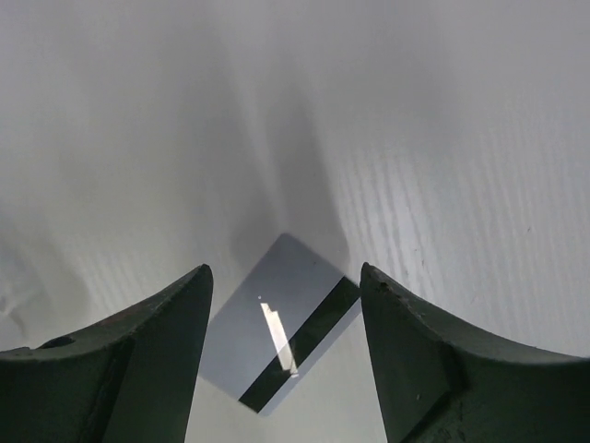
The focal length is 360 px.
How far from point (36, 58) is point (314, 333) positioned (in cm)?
17.0

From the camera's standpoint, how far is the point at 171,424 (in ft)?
0.327

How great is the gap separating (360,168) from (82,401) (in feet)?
0.431

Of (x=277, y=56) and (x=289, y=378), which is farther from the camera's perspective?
(x=289, y=378)

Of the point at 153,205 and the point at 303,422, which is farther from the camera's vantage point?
the point at 303,422

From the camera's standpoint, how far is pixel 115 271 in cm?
16.6

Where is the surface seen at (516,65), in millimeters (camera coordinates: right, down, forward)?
(94, -67, 152)

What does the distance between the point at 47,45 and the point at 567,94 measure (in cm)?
22.0

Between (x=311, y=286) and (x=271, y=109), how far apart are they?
82mm

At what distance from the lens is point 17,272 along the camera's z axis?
16.4 cm

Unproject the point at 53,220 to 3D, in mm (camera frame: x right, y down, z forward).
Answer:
(-108, -2, 161)

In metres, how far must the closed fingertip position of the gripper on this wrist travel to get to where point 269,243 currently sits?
0.021

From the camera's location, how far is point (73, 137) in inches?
6.05

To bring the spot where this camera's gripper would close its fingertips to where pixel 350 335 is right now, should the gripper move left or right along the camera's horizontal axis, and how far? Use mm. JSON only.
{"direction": "right", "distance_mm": 31}

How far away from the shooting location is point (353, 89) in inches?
6.00

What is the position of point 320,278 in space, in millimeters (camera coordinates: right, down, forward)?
(12, 25, 169)

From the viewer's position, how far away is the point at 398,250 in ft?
0.550

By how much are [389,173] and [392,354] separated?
0.083m

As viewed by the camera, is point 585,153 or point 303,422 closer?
point 585,153

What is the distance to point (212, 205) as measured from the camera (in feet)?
0.528

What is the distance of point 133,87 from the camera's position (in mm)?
150

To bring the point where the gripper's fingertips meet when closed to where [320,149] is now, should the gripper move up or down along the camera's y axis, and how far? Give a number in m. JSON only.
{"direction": "up", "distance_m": 0.053}

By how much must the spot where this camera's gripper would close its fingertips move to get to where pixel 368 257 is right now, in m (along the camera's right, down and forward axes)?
(0.038, -0.005, 0.019)

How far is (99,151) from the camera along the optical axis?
0.155m

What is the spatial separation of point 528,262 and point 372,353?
98mm
